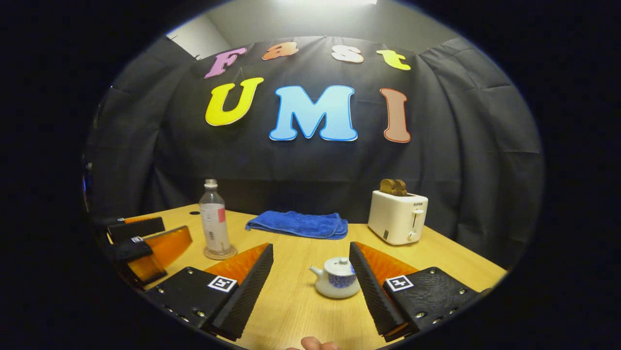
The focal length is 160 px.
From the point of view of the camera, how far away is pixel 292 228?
1.583ft

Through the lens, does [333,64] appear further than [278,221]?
Yes

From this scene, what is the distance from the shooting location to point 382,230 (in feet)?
1.38

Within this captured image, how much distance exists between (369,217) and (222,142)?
71.4 centimetres

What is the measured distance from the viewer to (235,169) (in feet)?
2.00

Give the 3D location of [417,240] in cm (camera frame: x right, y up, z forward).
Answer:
(32.2, -21.0, 35.1)

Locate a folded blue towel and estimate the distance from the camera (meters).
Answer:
(298, 223), 0.497 meters

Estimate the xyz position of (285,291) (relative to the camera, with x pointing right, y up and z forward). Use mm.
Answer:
(-43, -223, 199)

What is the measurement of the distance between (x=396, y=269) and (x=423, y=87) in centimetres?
98.0

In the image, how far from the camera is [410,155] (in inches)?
22.65

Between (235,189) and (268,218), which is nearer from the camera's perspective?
(268,218)

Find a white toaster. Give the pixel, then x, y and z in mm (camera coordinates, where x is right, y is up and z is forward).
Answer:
(398, 216), at (238, -116, 363)

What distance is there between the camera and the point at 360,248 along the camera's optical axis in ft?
0.40

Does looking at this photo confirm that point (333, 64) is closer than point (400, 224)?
No

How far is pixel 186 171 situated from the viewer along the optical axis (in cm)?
57.2

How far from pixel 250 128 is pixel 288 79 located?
327 mm

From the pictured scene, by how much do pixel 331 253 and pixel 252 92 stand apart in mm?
783

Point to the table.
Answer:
[301,311]

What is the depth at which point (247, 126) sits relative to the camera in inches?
23.23

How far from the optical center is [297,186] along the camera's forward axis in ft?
1.98
